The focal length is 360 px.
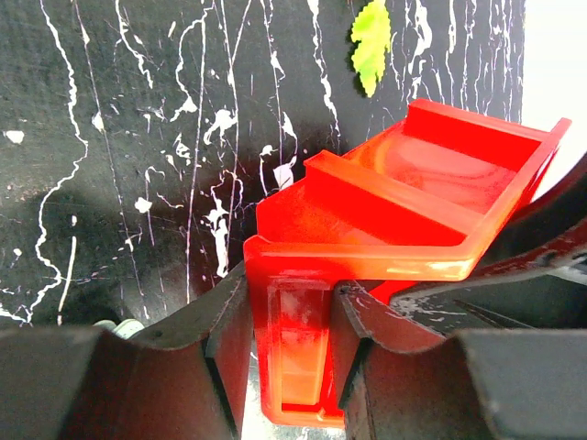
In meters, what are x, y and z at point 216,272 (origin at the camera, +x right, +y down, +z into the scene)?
(-0.039, 0.025, 0.179)

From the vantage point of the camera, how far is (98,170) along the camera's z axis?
13.8 centimetres

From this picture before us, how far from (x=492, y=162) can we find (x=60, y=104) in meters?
0.19

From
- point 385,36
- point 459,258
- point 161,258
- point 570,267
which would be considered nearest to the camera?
point 459,258

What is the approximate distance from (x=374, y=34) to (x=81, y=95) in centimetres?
18.7

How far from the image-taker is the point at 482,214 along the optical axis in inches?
4.69

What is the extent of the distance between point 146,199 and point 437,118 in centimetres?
15.2

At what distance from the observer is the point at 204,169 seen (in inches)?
6.64

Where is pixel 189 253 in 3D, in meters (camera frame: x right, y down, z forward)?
(-0.050, 0.014, 0.168)

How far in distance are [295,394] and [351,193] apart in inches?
3.81

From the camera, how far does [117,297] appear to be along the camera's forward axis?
14.8 centimetres

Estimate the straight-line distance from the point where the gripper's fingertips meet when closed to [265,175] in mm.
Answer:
65

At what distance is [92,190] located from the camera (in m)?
0.14

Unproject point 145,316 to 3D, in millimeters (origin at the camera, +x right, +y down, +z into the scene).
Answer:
(-66, 41, 157)

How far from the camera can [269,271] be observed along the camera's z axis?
0.11m

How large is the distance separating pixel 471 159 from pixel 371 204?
0.259 ft

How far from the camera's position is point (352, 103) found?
0.774 ft

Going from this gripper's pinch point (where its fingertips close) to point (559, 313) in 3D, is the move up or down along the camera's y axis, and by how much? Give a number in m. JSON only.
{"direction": "down", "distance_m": 0.019}

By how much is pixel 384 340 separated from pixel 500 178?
12.6 centimetres

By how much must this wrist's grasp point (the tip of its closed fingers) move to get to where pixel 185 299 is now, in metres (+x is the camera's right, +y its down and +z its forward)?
(-0.050, 0.017, 0.020)

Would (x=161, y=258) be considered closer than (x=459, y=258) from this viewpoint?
No

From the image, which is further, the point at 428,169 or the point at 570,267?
the point at 428,169

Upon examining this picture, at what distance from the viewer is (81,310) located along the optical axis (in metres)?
0.14

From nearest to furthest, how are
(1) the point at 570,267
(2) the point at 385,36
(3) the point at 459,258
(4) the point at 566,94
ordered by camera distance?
1. (3) the point at 459,258
2. (1) the point at 570,267
3. (2) the point at 385,36
4. (4) the point at 566,94

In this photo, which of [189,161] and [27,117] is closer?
[27,117]

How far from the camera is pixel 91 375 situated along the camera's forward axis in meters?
0.04

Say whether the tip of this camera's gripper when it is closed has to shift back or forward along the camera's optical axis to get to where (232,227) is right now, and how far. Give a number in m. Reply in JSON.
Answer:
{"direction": "forward", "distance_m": 0.034}
